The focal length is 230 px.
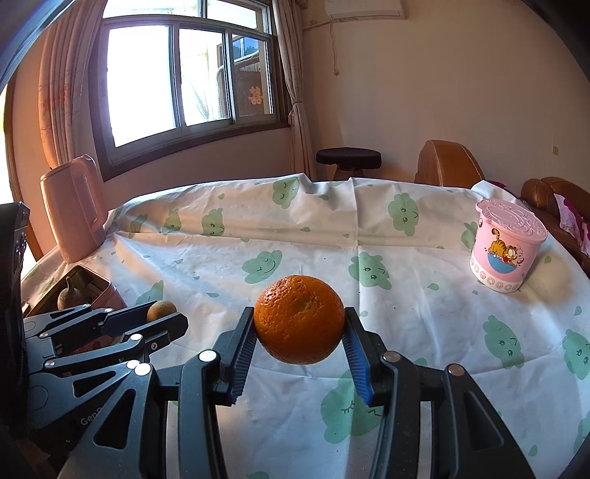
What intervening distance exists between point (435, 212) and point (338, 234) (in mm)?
144

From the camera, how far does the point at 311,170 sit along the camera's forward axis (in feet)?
7.353

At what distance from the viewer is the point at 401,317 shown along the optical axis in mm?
181

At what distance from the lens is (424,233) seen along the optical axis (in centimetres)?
26.9

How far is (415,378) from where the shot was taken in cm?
6.0

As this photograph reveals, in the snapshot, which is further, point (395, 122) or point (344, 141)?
point (344, 141)

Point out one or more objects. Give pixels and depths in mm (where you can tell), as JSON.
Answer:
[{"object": "tin box", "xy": [107, 291], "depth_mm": 168}, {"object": "pink jug", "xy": [73, 210]}, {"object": "pink lidded cartoon cup", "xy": [504, 244]}]

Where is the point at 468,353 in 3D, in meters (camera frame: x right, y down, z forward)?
(0.144, 0.083, 0.136)

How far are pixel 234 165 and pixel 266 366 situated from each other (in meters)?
1.693

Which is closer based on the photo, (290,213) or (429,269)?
(429,269)

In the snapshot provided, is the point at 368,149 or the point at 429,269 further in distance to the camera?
the point at 368,149

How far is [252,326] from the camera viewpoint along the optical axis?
0.103 metres

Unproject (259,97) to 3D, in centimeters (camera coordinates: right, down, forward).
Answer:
(-36.2, -148.8, 175.6)

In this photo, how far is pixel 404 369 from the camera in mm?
65

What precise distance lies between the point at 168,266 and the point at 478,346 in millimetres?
364

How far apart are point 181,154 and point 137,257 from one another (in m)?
1.185

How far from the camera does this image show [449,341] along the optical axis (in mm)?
151

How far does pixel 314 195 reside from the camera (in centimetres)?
31.1
